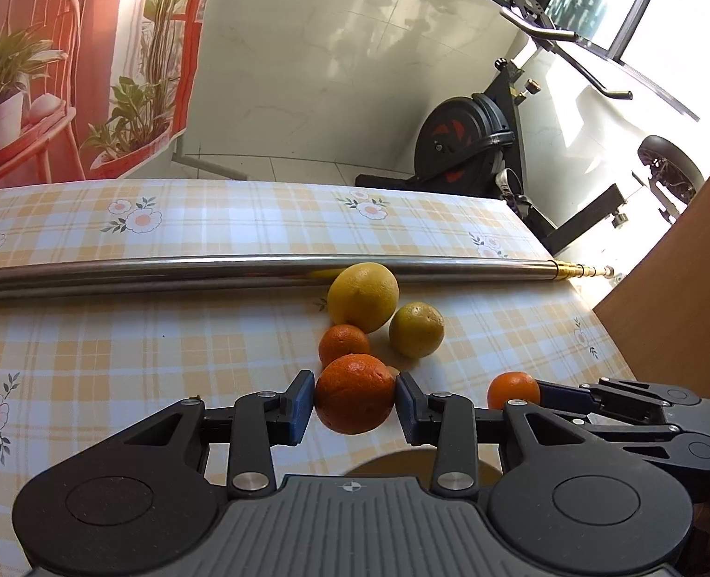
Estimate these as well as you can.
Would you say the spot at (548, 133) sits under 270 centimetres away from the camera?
yes

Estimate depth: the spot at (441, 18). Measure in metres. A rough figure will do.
1.06 metres, roughly.

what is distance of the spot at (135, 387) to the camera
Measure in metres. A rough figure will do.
Approximately 0.20 metres.

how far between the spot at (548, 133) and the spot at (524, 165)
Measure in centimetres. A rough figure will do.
Estimated: 32 centimetres.

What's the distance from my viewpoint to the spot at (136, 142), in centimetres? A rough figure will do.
Roughly 74 centimetres from the viewpoint.

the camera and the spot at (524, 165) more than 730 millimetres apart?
yes

